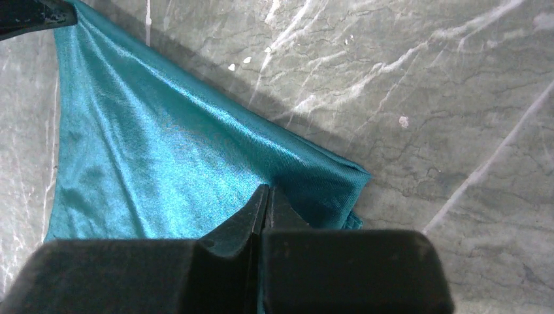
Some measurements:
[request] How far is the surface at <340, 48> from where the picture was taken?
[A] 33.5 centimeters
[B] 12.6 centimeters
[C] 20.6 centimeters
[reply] B
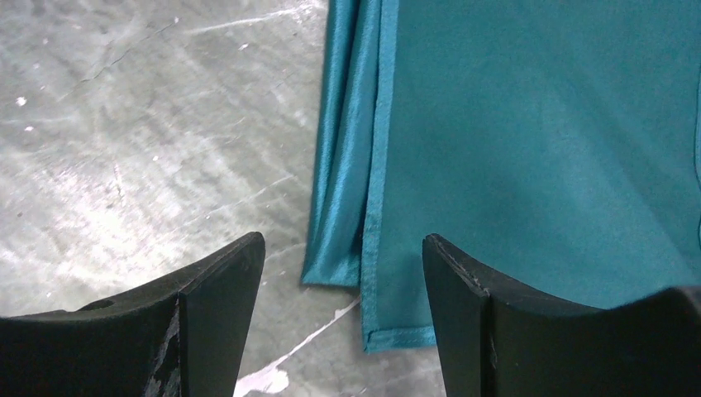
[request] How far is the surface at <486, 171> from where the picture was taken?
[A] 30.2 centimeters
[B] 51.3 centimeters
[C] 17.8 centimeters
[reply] C
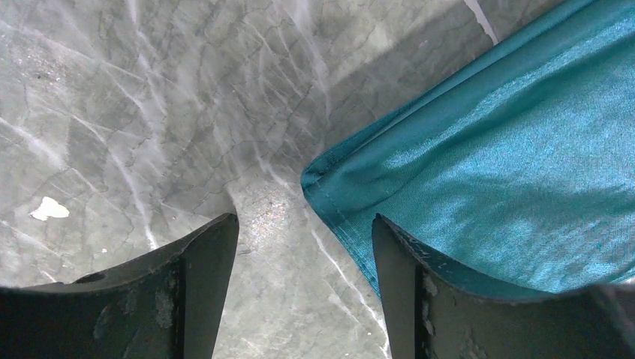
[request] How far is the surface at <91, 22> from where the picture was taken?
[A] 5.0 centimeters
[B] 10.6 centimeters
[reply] B
